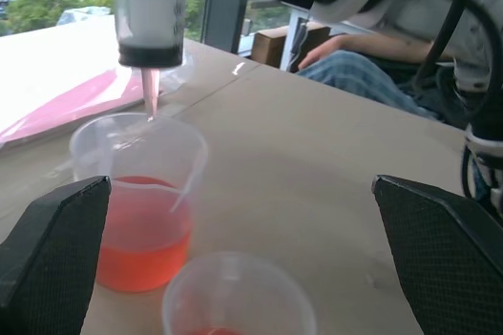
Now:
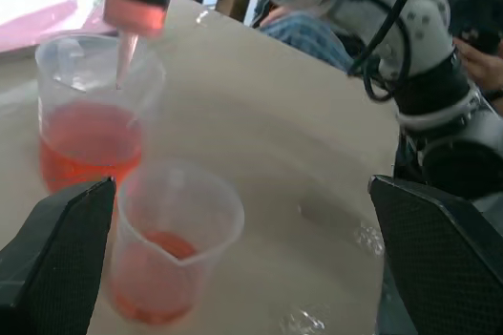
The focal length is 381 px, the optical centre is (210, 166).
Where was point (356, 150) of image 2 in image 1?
hidden
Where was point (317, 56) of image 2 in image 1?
[364, 95]
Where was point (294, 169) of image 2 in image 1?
[358, 230]
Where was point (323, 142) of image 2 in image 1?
hidden
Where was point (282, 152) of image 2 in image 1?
[342, 210]
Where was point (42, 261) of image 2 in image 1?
on the gripper
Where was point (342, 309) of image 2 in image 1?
out of view
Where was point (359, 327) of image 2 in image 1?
out of view
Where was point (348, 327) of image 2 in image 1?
out of view
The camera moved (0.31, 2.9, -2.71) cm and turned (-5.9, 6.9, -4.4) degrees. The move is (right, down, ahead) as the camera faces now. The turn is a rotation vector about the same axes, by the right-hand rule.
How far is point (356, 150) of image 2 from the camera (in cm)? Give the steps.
Match in image 1: hidden, so can't triangulate
Depth ≈ 47.7 cm
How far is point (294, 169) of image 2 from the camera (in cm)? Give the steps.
Match in image 1: (358, 230)
Lens distortion: small
Corrected for the turn = (358, 230) rotated by (5.9, -6.9, 4.4) degrees = (302, 197)
Parallax in y = 197 - 169 = 28 px
Pixels from centre = 197 - 166 = 31 px
Depth = (focal length * move down - pixels from centre * move ahead) / parallax = (381 * 2.9 - 31 * (-2.71)) / 28 = (1104.9 - (-84.01)) / 28 = 1188.91 / 28 = 42.5 cm
